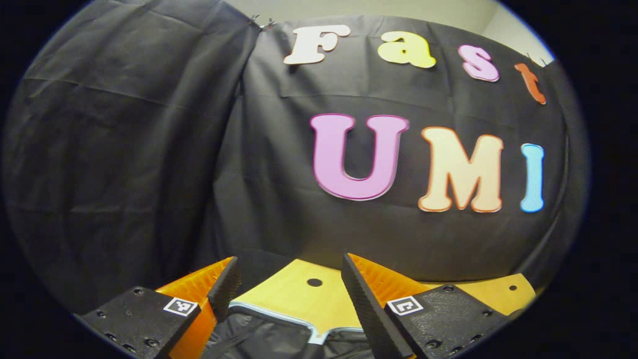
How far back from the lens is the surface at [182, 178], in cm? 62.4
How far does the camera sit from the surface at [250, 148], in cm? 79.6
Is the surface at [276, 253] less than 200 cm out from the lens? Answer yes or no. Yes.
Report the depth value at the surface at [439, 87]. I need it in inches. 21.3
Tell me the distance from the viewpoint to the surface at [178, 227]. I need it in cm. 62.0
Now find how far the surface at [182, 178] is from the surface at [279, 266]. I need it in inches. 22.8
